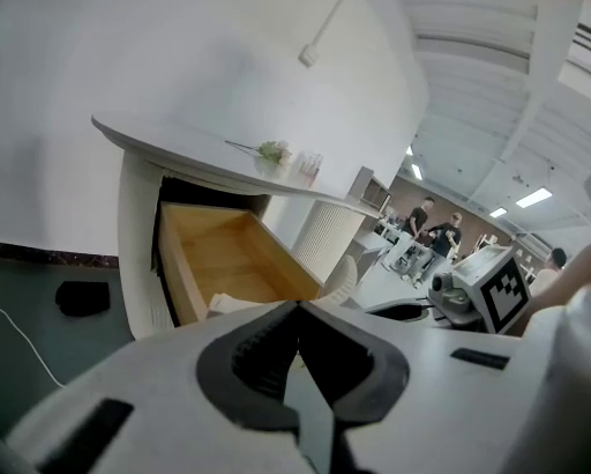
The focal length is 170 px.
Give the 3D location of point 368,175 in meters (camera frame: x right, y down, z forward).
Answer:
(0.692, -0.571, 1.496)

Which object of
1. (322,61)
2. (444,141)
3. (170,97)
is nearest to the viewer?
(170,97)

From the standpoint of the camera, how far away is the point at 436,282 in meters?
0.18

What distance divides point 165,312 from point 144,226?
0.26 metres

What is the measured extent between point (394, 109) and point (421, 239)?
328.6 centimetres

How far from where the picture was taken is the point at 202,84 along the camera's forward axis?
0.49 m

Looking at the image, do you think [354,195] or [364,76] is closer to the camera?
[364,76]

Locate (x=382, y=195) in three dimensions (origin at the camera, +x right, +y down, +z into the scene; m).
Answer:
(1.052, -0.479, 1.928)

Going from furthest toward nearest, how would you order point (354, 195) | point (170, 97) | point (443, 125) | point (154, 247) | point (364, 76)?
point (443, 125)
point (354, 195)
point (364, 76)
point (170, 97)
point (154, 247)

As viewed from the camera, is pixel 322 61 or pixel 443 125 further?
pixel 443 125

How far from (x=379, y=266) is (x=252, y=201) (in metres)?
3.69

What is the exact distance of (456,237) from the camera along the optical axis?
2823 millimetres

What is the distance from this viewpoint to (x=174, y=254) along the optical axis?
8.90 inches

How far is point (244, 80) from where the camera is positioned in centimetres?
57.3

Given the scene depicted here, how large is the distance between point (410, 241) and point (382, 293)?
4.831ft

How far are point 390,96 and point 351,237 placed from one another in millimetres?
1425

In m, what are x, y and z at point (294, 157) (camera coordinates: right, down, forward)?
(-0.004, -0.486, 1.002)

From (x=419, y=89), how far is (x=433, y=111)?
995 millimetres

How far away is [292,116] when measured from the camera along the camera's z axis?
821 mm

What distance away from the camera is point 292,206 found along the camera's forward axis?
4.057 feet

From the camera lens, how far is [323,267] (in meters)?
1.05

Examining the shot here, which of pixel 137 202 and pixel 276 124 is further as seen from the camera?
pixel 276 124

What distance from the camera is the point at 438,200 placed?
15.265 feet
